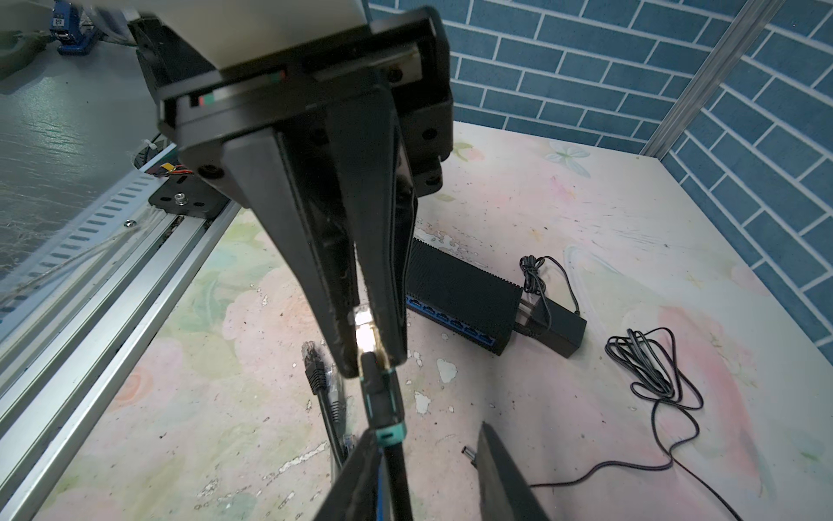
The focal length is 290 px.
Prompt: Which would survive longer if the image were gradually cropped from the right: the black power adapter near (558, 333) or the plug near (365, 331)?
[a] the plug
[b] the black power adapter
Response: a

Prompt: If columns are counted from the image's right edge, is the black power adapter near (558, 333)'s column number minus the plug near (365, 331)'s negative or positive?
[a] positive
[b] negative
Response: b

